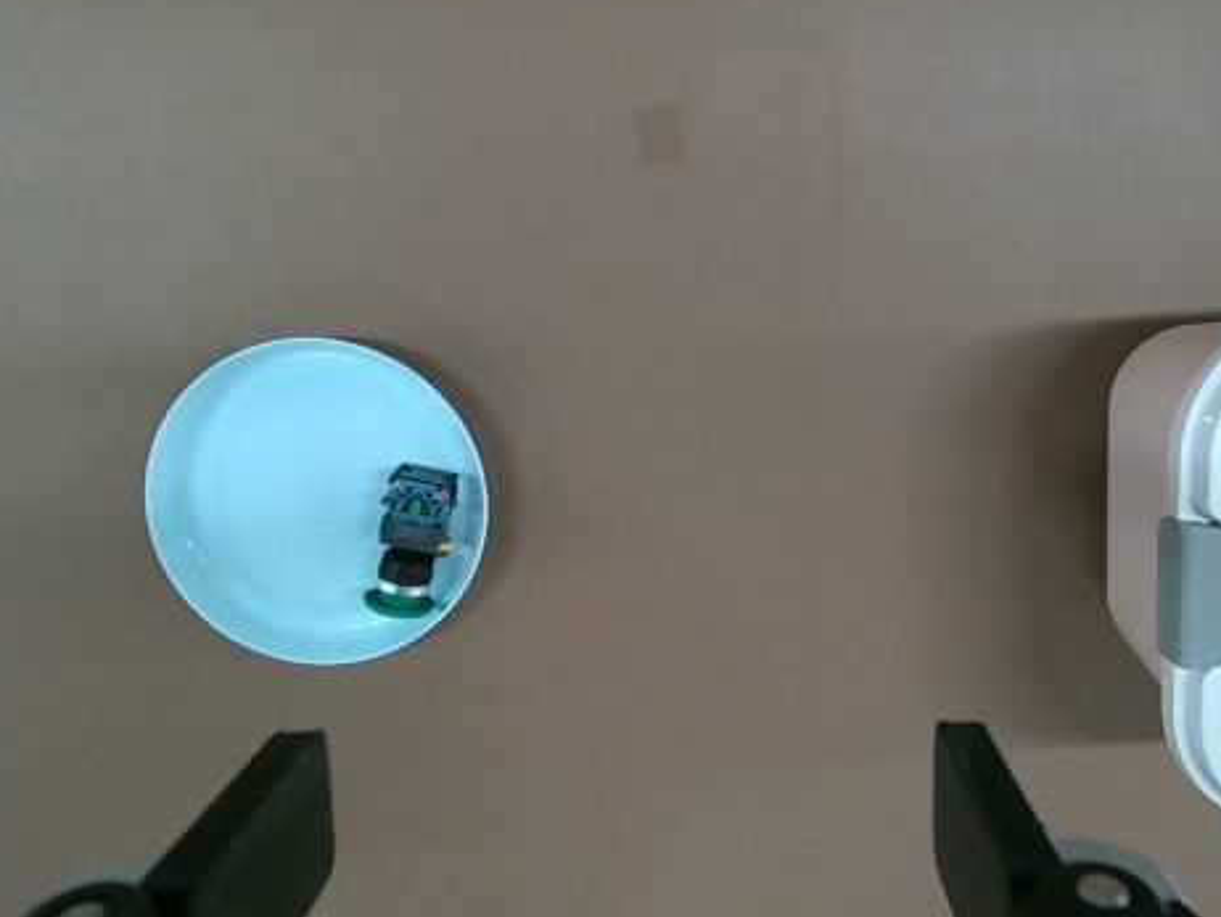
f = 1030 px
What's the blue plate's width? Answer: approximately 18.5 centimeters
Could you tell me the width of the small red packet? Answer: not found
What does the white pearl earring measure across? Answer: white pearl earring not found
